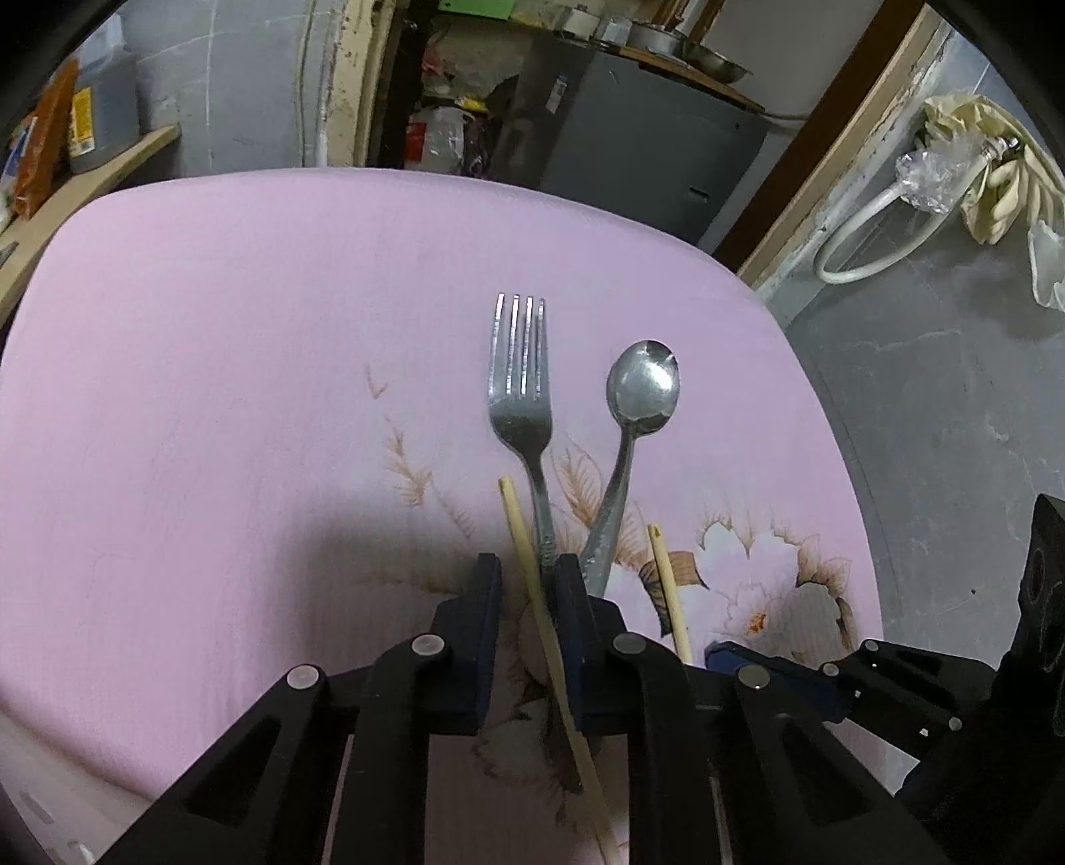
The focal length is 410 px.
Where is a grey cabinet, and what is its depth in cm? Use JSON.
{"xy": [638, 134], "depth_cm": 63.9}
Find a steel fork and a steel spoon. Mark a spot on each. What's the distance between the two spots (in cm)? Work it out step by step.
Steel fork: pixel (520, 406), depth ≈ 15.5 cm
Steel spoon: pixel (642, 393), depth ≈ 17.0 cm
Offset across the image ≈ 5.3 cm
Depth offset = 17.0 − 15.5 = 1.5 cm
Straight-line distance = √(offset across the image² + depth offset²) = √(5.3² + 1.5²) = 5.5 cm
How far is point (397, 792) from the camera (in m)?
0.042
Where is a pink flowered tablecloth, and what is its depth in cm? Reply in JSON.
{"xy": [233, 398], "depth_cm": 11.8}
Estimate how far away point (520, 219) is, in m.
0.198
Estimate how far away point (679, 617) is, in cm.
13.3
